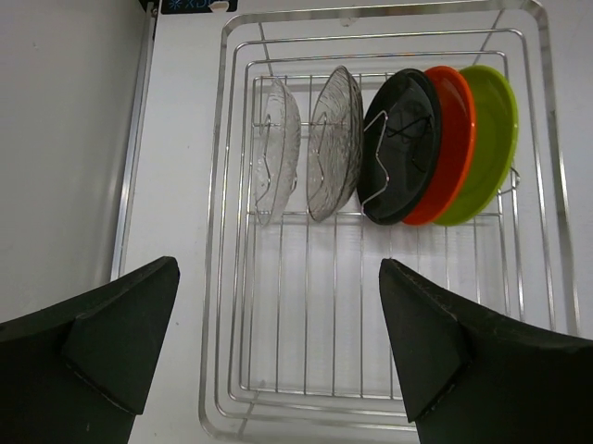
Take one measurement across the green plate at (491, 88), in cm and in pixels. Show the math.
True size ≈ 12.6 cm
Edges: (470, 218), (494, 69)
Apparent size = √((494 − 470)² + (218 − 69)²) = 151 px
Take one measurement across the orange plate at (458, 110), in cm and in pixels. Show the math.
True size ≈ 12.9 cm
Edges: (434, 220), (455, 69)
Apparent size = √((455 − 434)² + (220 − 69)²) = 152 px
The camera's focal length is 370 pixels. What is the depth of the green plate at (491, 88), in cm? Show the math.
Distance = focal length × true size / apparent size = 370 × 12.6 / 151 = 30.9 cm
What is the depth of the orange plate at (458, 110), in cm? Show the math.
Distance = focal length × true size / apparent size = 370 × 12.9 / 152 = 31.4 cm
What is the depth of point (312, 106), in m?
0.459
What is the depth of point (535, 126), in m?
0.419
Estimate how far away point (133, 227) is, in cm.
45.9
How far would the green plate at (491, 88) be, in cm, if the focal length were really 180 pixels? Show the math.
Distance = focal length × true size / apparent size = 180 × 12.6 / 151 = 15.0 cm
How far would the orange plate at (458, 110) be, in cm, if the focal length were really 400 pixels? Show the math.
Distance = focal length × true size / apparent size = 400 × 12.9 / 152 = 33.9 cm
